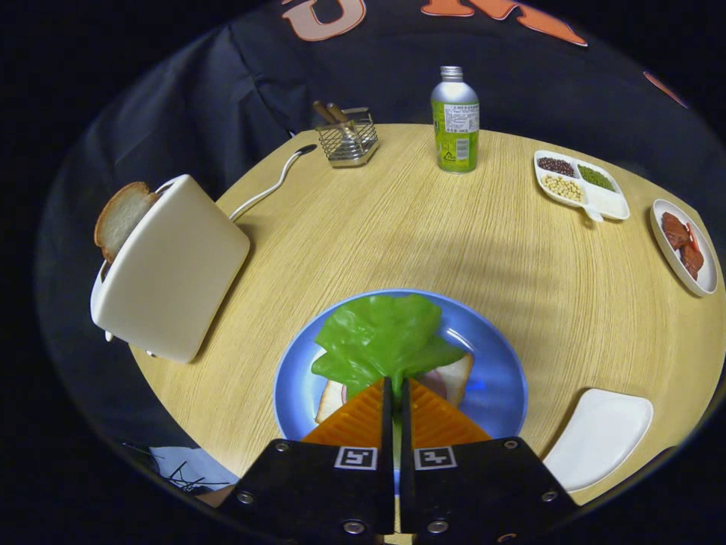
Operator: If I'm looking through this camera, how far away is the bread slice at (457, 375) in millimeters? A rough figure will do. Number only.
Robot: 159
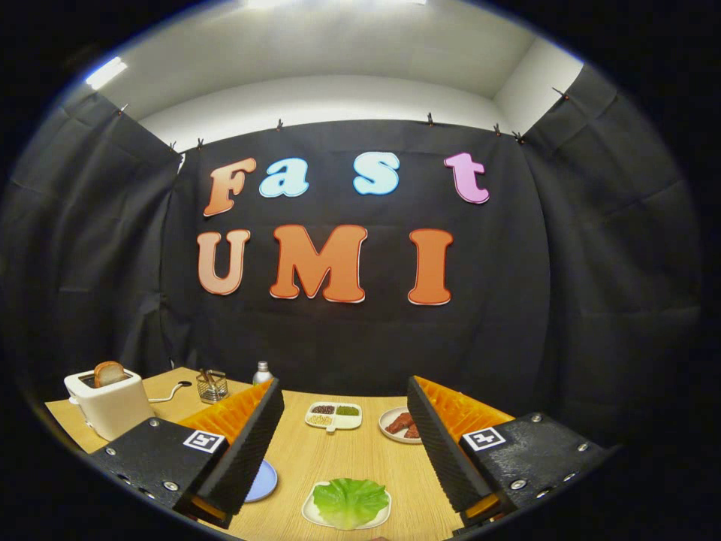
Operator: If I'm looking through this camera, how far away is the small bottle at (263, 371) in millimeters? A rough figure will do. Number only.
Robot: 566
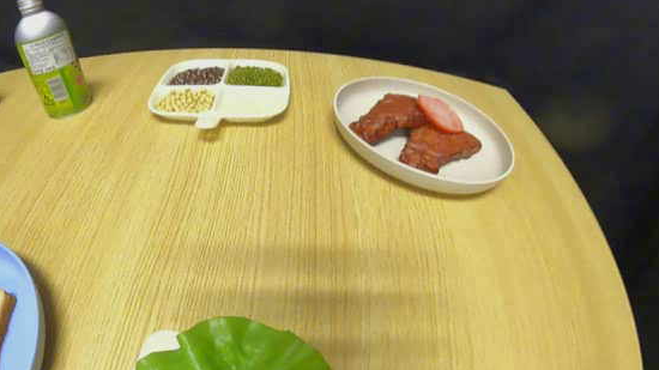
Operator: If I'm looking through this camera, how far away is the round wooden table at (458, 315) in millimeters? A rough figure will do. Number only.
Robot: 272
